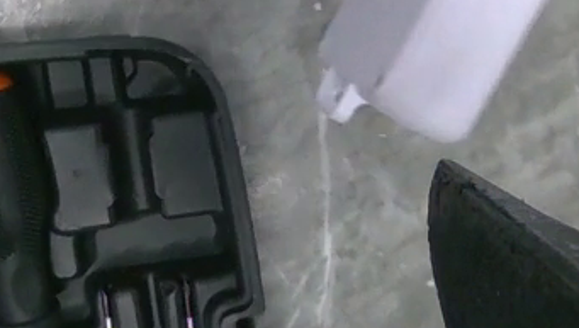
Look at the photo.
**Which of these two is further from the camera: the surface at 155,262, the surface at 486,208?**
surface at 155,262

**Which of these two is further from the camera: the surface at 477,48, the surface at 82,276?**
surface at 82,276

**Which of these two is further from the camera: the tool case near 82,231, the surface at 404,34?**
tool case near 82,231

